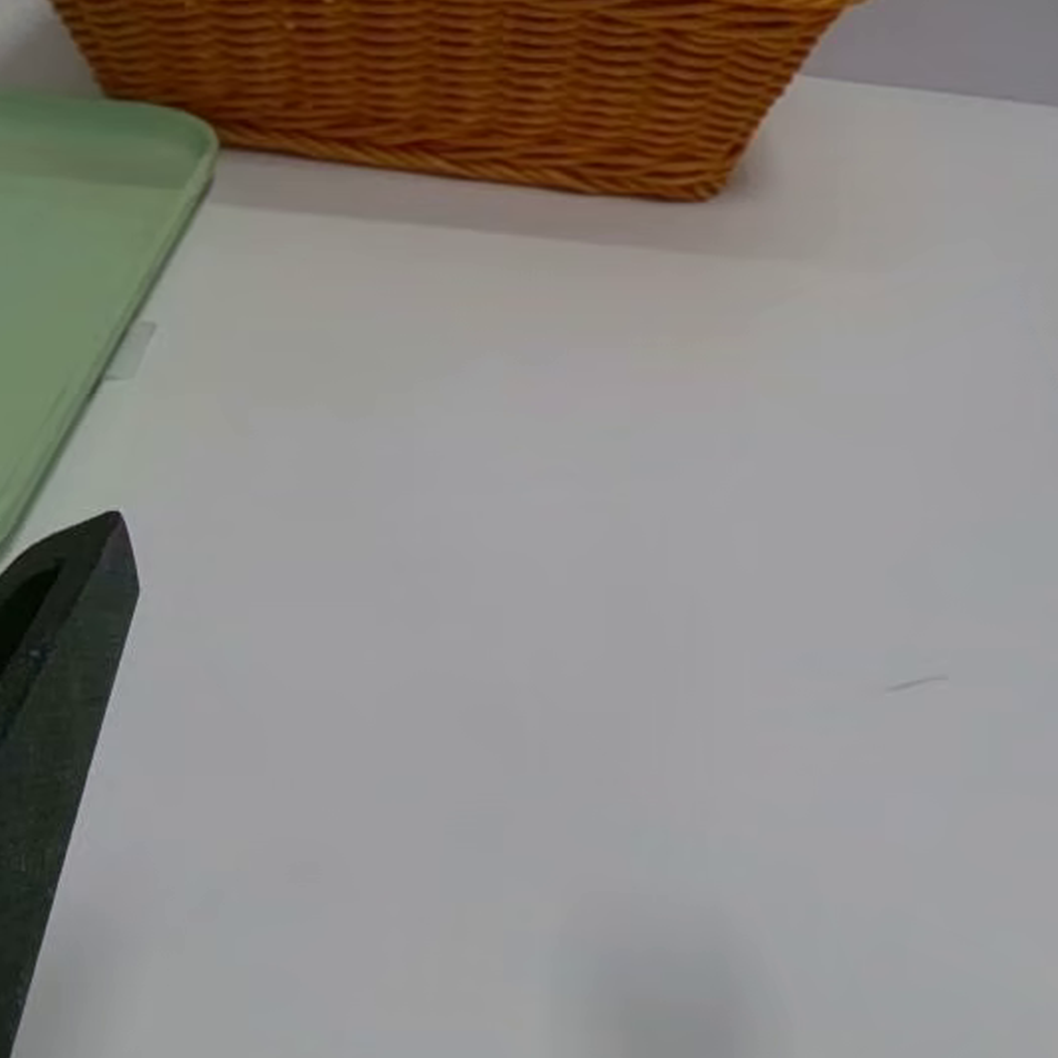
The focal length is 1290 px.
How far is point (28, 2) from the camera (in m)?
0.568
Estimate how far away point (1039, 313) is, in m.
0.426
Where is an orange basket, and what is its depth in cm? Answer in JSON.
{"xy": [374, 40], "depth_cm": 41.7}
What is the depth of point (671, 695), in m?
0.270
